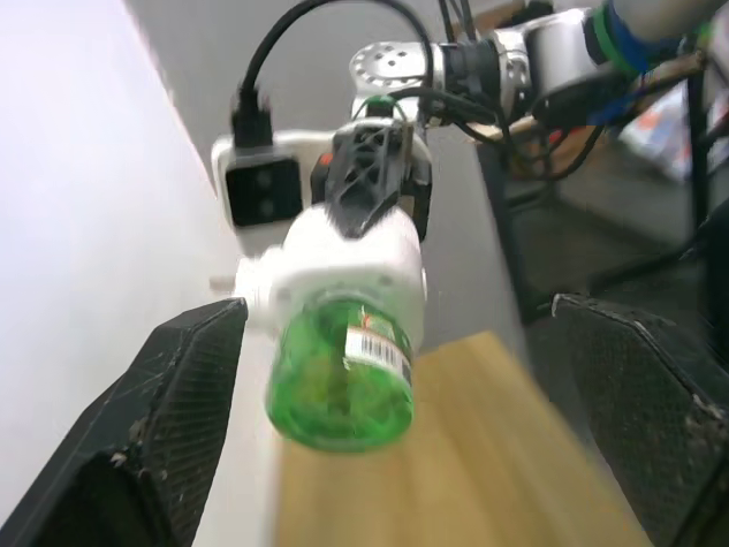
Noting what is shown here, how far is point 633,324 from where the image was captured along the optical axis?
0.077 meters

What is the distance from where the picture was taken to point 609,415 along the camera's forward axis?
0.267 feet

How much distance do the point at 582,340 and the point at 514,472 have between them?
0.363 m

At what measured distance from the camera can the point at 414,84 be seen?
0.982ft

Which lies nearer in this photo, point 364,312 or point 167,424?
point 167,424

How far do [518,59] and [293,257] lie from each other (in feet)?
0.833

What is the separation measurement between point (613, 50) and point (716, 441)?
30.0cm

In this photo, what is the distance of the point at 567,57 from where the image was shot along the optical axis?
299 mm

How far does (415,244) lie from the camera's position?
16.1cm

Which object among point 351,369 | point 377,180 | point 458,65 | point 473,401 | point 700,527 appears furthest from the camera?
point 473,401

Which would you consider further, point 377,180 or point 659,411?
point 377,180

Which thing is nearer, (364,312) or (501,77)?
(364,312)

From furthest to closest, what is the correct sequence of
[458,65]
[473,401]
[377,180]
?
[473,401]
[458,65]
[377,180]

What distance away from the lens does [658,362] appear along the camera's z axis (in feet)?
0.225

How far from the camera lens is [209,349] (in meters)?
0.079

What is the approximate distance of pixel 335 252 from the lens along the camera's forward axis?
14.3 cm

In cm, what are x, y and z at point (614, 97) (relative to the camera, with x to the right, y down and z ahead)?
(17.3, -12.2, 30.8)

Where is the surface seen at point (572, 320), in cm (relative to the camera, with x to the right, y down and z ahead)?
(4.4, 1.0, 9.5)

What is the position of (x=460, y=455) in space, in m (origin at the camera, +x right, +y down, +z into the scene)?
(0.093, 0.178, 0.441)

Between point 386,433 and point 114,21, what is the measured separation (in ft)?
2.224

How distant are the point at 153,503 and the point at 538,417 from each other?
1.469 ft

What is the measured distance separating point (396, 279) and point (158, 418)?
0.091m

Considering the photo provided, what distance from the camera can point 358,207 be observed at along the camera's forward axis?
0.157 metres
